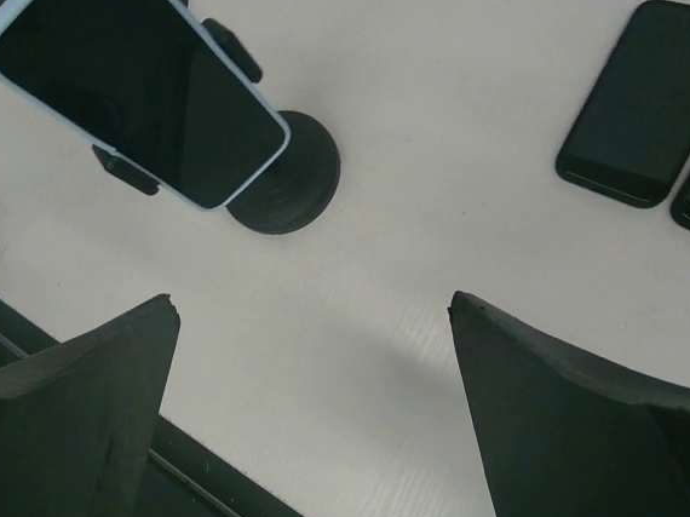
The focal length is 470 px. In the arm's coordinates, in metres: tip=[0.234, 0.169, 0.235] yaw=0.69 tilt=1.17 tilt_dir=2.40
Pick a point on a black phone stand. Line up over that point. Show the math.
Black phone stand: at (291, 193)
Where the gripper would land: (411, 343)
Offset right in the image ≈ -0.087 m
Offset up in the image ≈ 0.121 m
Image right, in the arm's axes = (cos(yaw), sin(yaw)) = (cos(0.69), sin(0.69)) = (0.771, 0.637)
Image up, in the arm's axes = (-sin(yaw), cos(yaw)) = (-0.637, 0.771)
Move = offset right × image right + offset up × image up = -0.087 × (0.771, 0.637) + 0.121 × (-0.637, 0.771) = (-0.144, 0.038) m
Target = tip + move = (0.234, 0.169) + (-0.144, 0.038) = (0.090, 0.207) m
Distance to move = √((-0.144)² + 0.038²) = 0.149 m
Lined up to begin with (within 0.02 m)? 0.149 ≥ 0.02, so no
